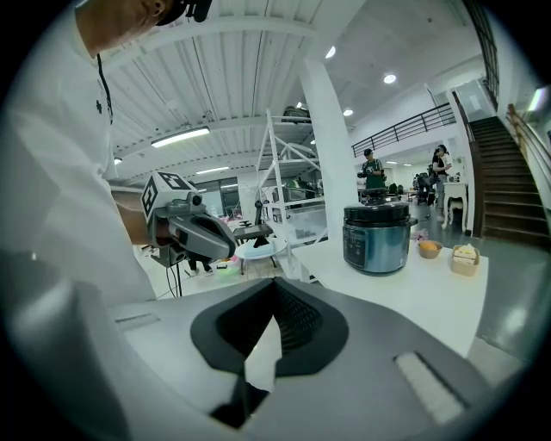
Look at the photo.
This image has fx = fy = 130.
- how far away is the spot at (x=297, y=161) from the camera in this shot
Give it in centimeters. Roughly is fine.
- 128 cm
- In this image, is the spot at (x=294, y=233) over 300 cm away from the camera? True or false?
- false
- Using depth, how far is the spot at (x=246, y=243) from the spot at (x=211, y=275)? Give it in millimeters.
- 1397 mm
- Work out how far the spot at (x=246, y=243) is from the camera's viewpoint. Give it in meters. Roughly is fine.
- 1.26 m
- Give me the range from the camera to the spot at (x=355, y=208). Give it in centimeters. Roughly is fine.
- 42 cm
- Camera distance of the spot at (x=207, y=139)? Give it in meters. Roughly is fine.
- 2.94 m
